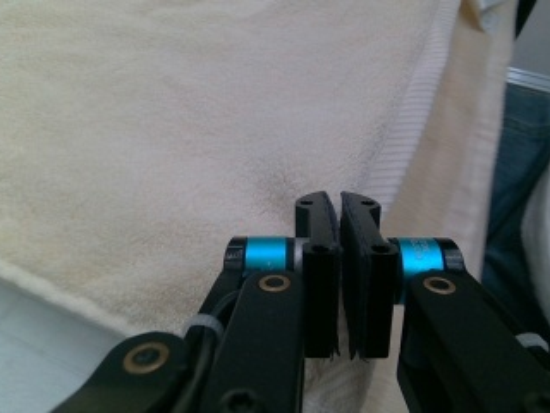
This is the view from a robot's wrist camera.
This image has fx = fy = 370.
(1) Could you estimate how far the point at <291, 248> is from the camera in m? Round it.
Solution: Approximately 0.09m.
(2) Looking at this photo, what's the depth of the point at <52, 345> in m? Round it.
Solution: Approximately 0.15m.
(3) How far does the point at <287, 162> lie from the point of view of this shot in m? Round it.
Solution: Approximately 0.19m.
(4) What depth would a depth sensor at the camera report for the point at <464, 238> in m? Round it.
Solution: Approximately 0.17m.
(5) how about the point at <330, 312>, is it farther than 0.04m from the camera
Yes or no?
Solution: Yes.
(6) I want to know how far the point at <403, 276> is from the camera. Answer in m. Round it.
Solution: Approximately 0.08m.
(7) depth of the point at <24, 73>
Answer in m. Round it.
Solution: Approximately 0.24m.
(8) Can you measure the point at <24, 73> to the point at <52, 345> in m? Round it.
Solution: Approximately 0.18m.
